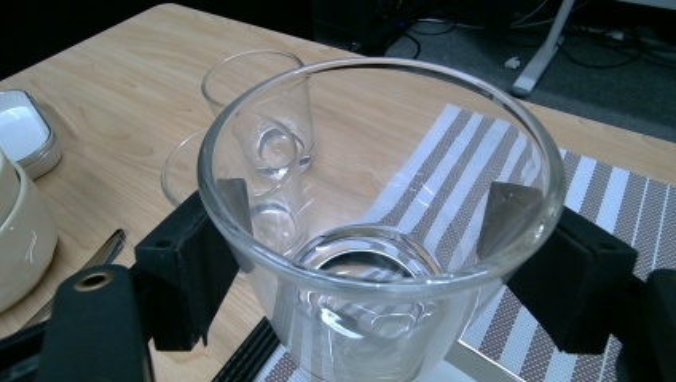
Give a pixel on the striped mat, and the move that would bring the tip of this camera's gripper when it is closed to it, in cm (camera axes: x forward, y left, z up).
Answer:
(606, 207), offset (13.6, -18.6, -0.6)

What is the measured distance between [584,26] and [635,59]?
279 millimetres

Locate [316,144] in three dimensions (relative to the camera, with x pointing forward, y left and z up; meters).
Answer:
(0.102, 0.006, 0.014)

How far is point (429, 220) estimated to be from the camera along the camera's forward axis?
11.1cm

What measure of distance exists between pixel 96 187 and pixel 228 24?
0.306 m

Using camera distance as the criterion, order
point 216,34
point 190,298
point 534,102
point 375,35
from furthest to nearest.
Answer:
point 375,35
point 534,102
point 216,34
point 190,298

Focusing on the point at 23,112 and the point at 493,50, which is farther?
the point at 493,50

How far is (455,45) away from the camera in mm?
1585

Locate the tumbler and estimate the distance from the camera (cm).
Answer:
(375,239), 12.4 cm

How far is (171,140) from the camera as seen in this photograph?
33.7 centimetres

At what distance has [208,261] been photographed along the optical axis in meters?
0.073

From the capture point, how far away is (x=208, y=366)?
0.662 ft

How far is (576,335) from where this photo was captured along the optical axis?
7.1 centimetres

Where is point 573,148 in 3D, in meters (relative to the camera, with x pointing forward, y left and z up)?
(0.288, -0.198, 0.035)

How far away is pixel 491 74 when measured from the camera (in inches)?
56.12

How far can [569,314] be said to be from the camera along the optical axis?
0.071 meters

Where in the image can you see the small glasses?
[263,120]

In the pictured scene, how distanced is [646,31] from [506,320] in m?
1.953

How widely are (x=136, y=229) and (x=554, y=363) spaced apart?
0.295 m

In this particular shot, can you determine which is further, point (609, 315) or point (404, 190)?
point (404, 190)
